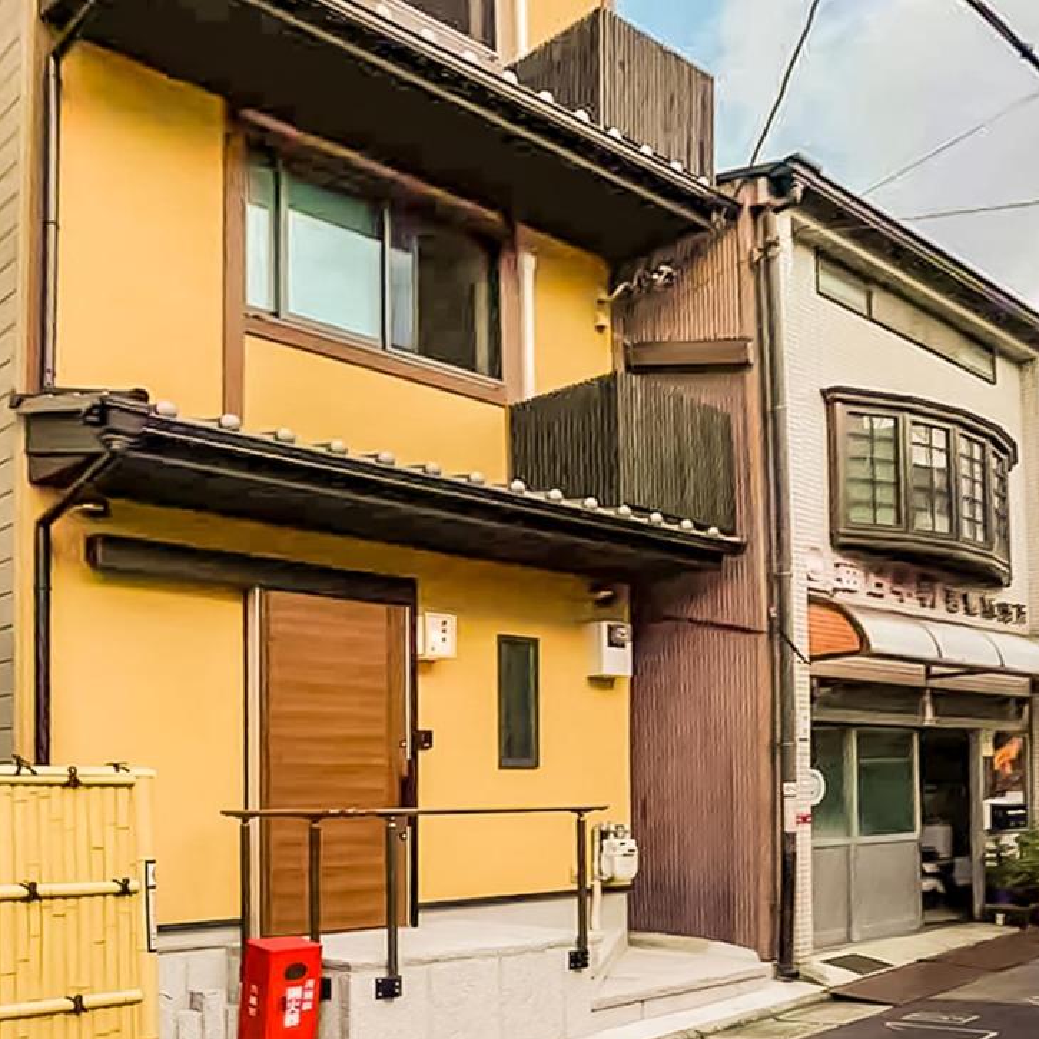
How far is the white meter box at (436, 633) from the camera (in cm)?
968.4
